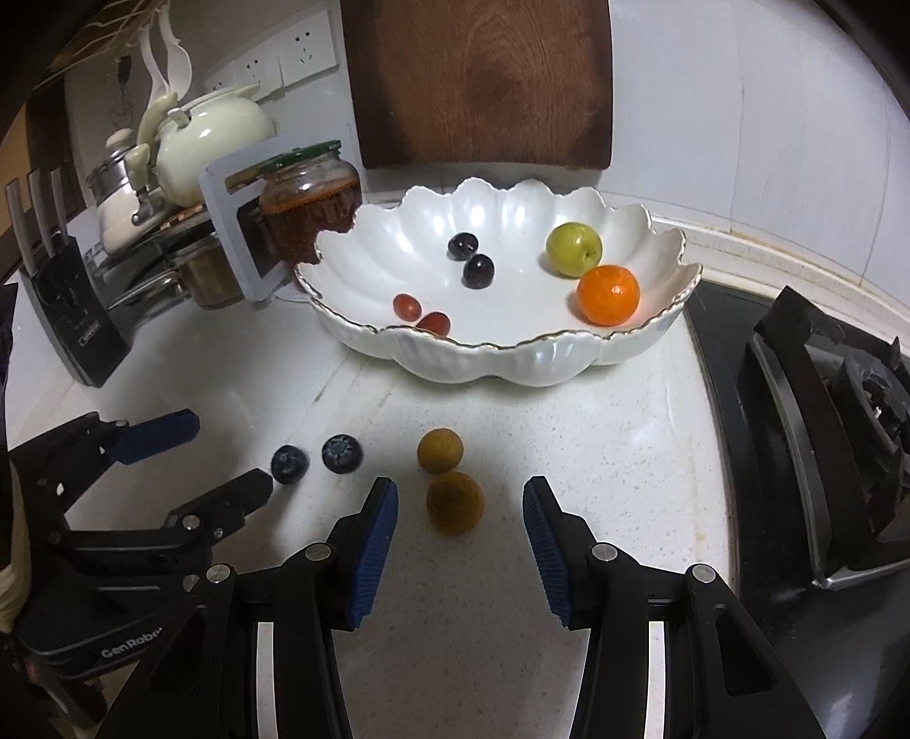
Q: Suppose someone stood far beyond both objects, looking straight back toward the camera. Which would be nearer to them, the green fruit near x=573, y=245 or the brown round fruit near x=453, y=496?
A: The green fruit
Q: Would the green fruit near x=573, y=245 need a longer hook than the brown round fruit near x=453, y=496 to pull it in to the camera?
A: Yes
